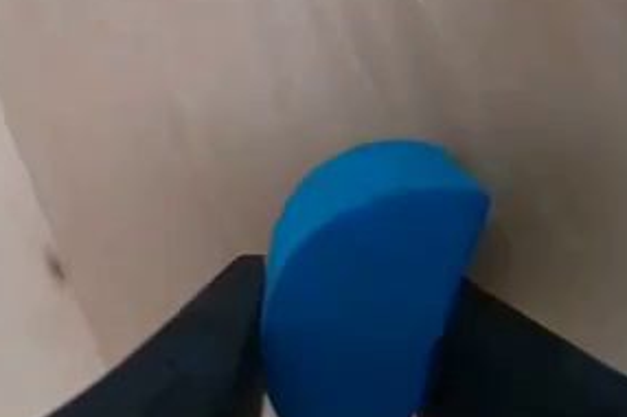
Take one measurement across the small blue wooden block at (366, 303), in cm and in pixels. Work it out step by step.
True span ≈ 2.2 cm
Edge pixels: (268, 268), (443, 331)
Span in the image = √((443 − 268)² + (331 − 268)²) = 186 px
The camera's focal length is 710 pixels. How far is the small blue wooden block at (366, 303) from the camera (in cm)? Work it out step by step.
Depth = focal length × true span / span in the image = 710 × 2.2 / 186 = 8.4 cm
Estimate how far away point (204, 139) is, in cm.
10.1
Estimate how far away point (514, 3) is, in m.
0.091
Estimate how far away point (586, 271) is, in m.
0.095
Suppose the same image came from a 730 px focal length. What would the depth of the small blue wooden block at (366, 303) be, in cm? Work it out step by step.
Depth = focal length × true span / span in the image = 730 × 2.2 / 186 = 8.6 cm
